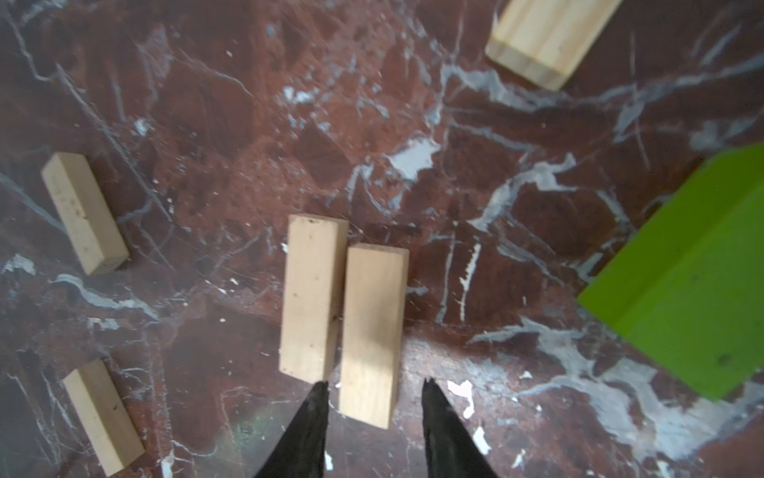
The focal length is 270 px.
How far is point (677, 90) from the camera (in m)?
0.09
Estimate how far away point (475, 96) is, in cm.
10.9
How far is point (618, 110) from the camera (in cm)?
9.6
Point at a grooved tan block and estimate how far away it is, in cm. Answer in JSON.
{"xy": [378, 264], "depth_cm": 11.4}
